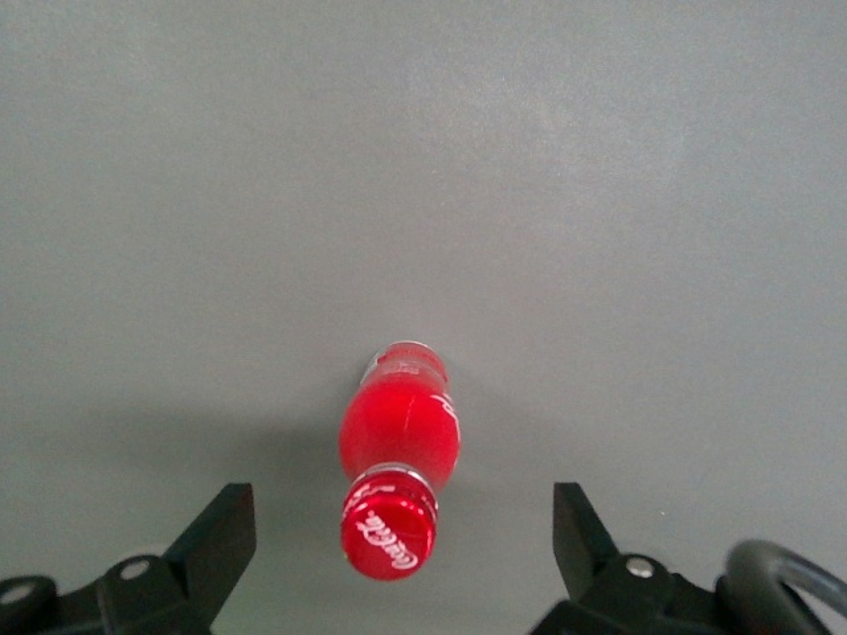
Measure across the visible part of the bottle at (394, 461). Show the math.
True size: about 4.2 cm
Endpoints: (342, 461), (455, 461)
Size in the image = 455 - 342 = 113 px
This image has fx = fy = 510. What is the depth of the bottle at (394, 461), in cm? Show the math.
Depth = focal length * true size / size in the image = 510 * 4.2 / 113 = 19.0 cm
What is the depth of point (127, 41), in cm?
29.1
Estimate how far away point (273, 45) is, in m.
0.295
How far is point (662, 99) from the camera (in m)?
0.307
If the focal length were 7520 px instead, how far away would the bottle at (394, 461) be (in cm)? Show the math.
Depth = focal length * true size / size in the image = 7520 * 4.2 / 113 = 279.5 cm
